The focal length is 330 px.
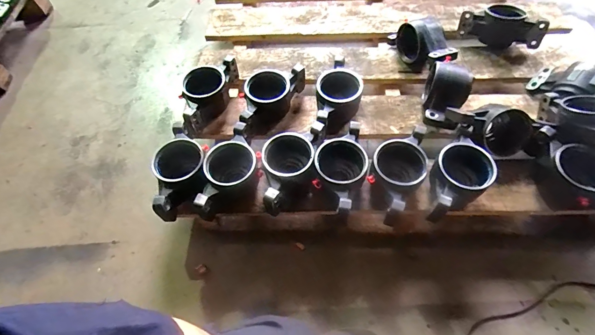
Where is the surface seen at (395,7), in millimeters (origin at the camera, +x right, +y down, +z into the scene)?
(355, -579, 1198)

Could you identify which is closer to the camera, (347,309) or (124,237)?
(347,309)

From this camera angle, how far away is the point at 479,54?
1.03 metres

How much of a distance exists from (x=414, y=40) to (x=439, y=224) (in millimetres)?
521

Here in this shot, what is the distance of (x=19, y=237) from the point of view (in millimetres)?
902

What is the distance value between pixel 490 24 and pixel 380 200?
682 millimetres

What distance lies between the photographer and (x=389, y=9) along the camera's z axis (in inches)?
46.95

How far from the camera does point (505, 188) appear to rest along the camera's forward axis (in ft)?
2.58

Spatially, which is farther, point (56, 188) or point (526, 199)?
point (56, 188)

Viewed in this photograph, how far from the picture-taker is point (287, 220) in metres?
0.86

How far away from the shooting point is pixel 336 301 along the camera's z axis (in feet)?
2.58

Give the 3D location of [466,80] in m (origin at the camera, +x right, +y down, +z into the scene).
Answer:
(0.413, -0.214, 0.812)

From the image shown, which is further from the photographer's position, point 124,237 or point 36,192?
point 36,192

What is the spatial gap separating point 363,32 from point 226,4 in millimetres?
532

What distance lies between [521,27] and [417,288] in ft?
2.73

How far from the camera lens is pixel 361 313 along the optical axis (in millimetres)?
772

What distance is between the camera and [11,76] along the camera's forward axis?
1.17 m

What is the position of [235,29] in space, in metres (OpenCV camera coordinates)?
(-0.215, -0.480, 1.150)

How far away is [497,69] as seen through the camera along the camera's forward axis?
99.3 centimetres

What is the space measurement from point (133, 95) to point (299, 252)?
0.81 metres

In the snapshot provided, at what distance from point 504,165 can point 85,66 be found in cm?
143.7
